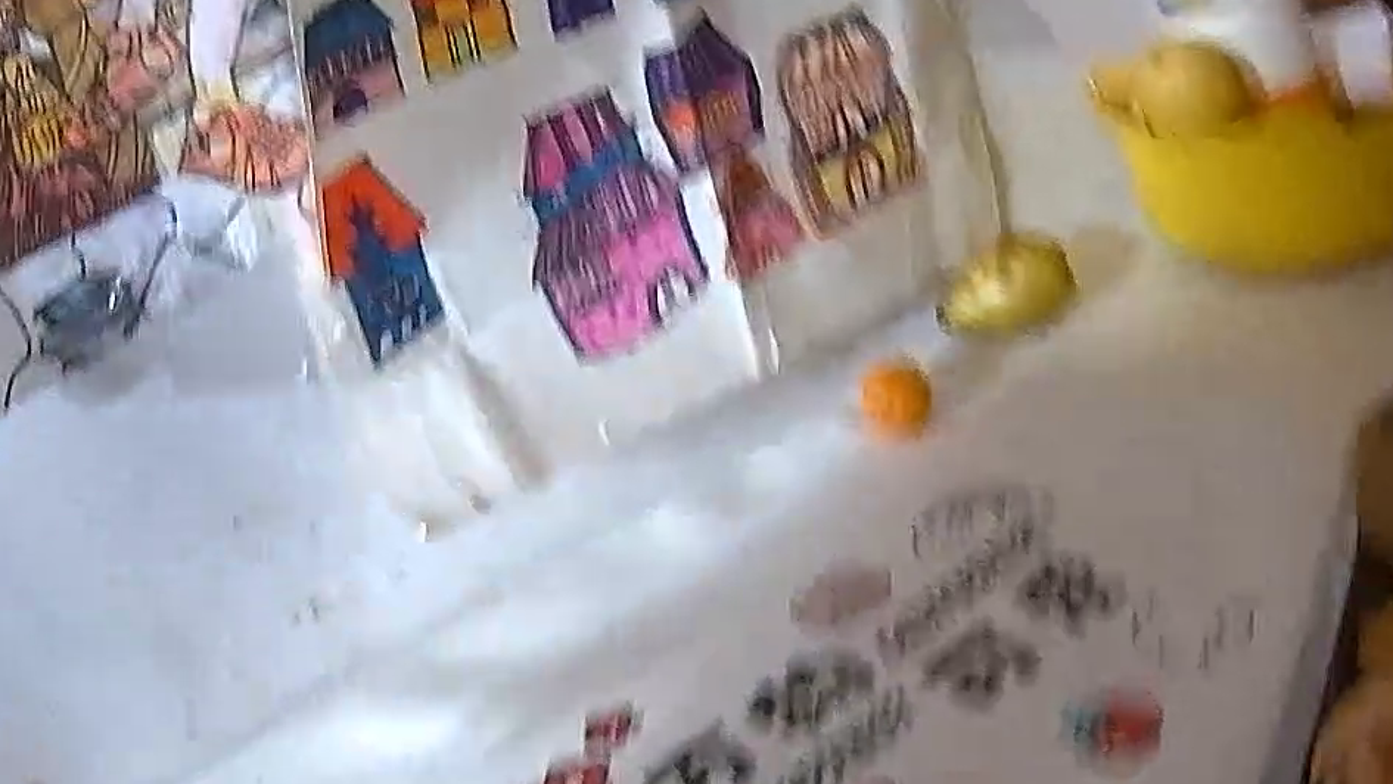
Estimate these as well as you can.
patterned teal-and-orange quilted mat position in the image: not in frame
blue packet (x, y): no blue packet visible
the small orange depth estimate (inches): 19.6
